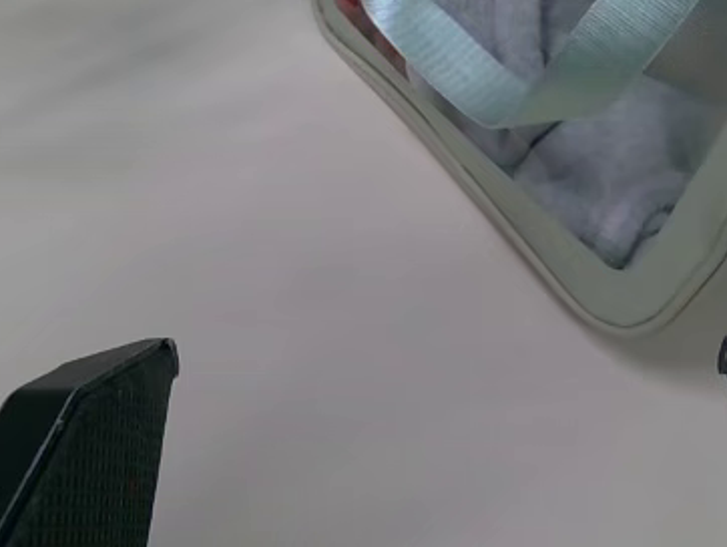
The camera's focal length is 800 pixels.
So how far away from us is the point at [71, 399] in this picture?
About 74mm

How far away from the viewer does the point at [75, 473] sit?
About 70mm

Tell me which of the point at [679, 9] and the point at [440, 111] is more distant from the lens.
The point at [440, 111]

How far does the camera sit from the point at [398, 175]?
About 343mm

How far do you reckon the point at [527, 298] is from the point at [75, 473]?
About 250mm

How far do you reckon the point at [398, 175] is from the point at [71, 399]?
About 277mm

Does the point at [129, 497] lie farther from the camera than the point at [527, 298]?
No

